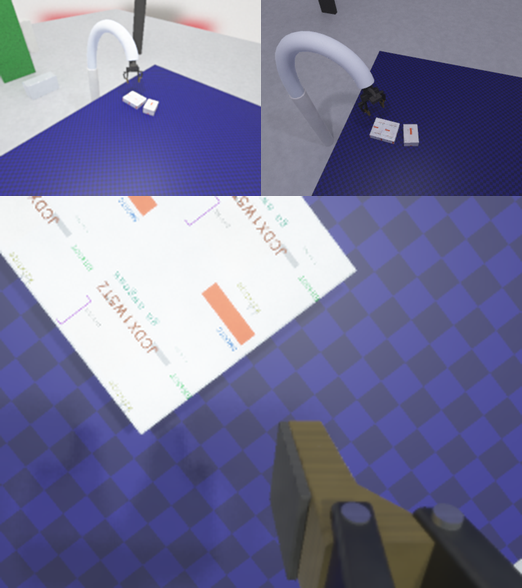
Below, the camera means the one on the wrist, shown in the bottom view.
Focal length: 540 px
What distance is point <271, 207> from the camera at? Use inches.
Roughly 7.6 in.

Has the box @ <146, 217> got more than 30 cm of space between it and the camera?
Nope.

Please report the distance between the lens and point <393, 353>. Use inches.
Roughly 9.3 in.

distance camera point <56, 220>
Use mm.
Roughly 180 mm.

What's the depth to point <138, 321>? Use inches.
Roughly 7.4 in.

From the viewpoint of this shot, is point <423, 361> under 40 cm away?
Yep.

